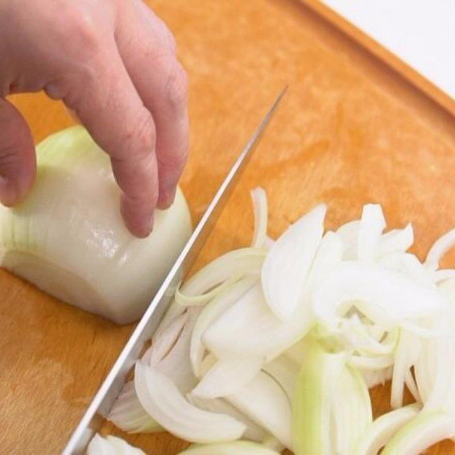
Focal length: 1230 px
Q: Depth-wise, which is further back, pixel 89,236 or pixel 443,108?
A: pixel 443,108
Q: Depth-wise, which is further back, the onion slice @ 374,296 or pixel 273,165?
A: pixel 273,165
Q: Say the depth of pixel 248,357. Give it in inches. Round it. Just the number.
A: 19
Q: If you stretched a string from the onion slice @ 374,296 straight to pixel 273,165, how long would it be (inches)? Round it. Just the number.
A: 4
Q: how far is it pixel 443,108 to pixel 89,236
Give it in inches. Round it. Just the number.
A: 8
